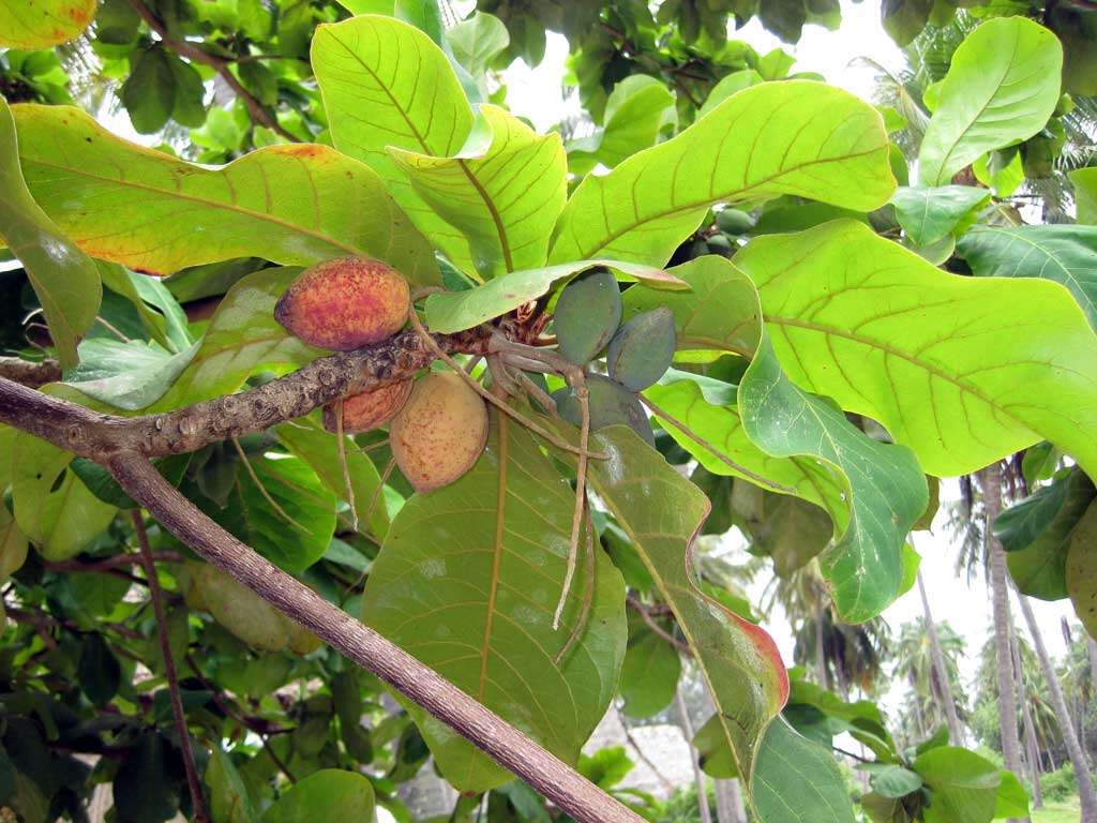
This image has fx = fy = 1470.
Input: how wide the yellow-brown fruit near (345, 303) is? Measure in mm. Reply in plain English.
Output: The yellow-brown fruit near (345, 303) is roughly 38 mm across.
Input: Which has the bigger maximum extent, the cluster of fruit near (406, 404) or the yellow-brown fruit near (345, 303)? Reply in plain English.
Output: In the comparison of the cluster of fruit near (406, 404) and the yellow-brown fruit near (345, 303), the larger is the cluster of fruit.
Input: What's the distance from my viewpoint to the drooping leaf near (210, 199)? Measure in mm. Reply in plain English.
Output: In camera coordinates, the drooping leaf near (210, 199) has a depth of 618 mm.
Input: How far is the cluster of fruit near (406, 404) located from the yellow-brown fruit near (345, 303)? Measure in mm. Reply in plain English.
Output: As the crow flies, the cluster of fruit near (406, 404) to the yellow-brown fruit near (345, 303) is 74 mm.
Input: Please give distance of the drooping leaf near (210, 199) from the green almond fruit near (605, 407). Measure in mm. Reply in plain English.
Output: Going straight from the drooping leaf near (210, 199) to the green almond fruit near (605, 407) covers 189 mm.
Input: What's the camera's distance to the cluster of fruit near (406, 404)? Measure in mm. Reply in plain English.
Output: From the look of it, the cluster of fruit near (406, 404) is 656 mm from the camera.
